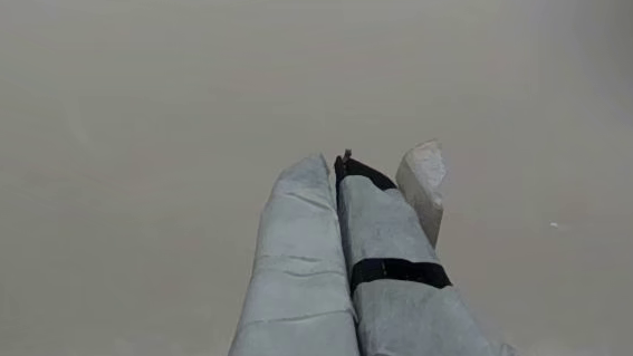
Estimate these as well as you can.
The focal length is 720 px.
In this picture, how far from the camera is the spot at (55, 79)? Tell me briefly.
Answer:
21.1 cm or so.
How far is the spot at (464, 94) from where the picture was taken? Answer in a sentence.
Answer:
The spot at (464, 94) sits about 21.1 cm away.
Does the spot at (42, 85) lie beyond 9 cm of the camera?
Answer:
Yes.
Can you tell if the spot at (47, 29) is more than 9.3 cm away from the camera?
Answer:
Yes.
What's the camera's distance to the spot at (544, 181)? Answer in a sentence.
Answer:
I'd estimate 19.5 cm.
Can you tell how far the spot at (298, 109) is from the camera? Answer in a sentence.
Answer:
The spot at (298, 109) sits about 20.7 cm away.
